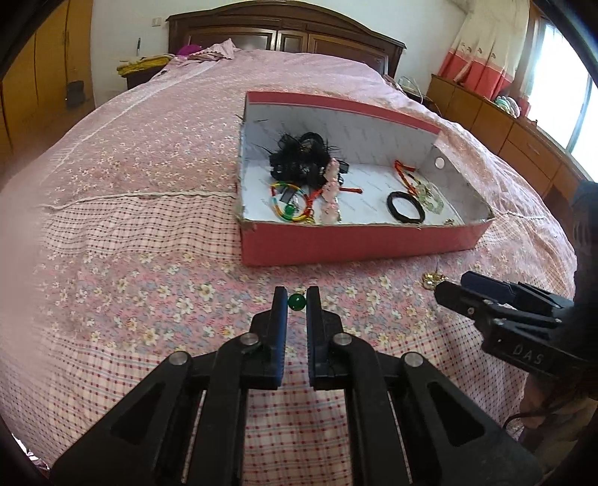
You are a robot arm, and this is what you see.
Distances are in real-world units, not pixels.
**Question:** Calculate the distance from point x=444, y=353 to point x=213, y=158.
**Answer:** 0.312 metres

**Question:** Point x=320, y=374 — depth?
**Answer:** 0.065 metres

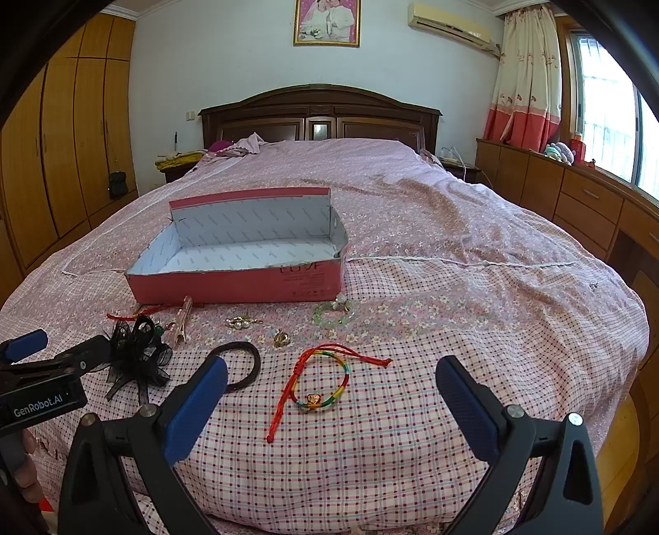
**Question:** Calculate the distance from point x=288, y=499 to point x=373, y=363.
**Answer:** 0.123 metres

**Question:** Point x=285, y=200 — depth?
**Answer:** 0.364 metres

